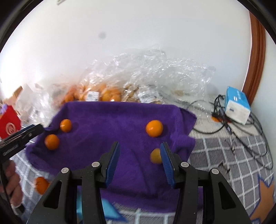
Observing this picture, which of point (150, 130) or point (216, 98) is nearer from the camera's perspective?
point (150, 130)

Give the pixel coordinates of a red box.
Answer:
(8, 124)

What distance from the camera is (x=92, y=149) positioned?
0.20 m

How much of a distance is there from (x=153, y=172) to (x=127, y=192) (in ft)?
0.18

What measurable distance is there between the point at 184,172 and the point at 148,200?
0.335 ft

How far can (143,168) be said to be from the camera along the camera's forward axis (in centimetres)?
16.4

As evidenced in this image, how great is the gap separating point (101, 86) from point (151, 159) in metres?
0.27

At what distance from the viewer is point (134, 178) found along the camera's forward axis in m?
0.15

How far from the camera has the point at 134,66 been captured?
12.01 inches

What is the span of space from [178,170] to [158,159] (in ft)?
0.33

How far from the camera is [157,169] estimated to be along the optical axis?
0.529 feet

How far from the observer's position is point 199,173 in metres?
0.06

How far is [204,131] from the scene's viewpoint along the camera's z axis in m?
0.22

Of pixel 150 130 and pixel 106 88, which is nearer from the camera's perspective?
pixel 150 130

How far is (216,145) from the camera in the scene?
178 millimetres

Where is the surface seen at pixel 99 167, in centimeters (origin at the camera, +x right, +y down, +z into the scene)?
(-2.9, 3.7, 6.8)

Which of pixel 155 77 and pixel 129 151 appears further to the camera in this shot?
pixel 155 77

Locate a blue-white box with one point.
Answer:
[237,105]

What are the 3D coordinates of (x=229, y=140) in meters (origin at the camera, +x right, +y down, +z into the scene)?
(0.213, 0.056, 0.184)

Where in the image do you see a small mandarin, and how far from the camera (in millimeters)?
[156, 156], 162 millimeters
